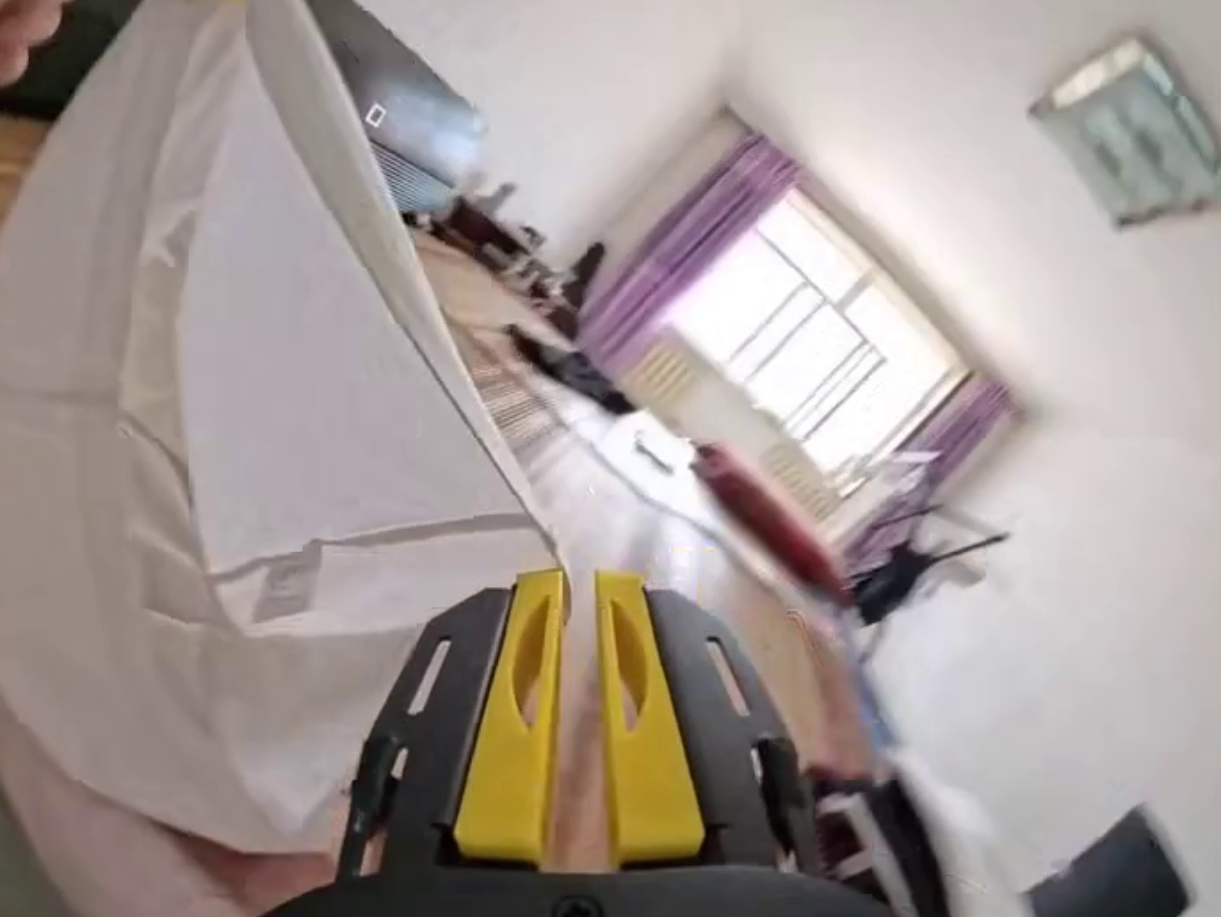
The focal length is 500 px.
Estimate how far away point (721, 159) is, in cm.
400.3
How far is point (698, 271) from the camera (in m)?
4.328
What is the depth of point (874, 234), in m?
3.923
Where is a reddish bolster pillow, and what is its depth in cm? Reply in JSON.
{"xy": [757, 504], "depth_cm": 166.9}
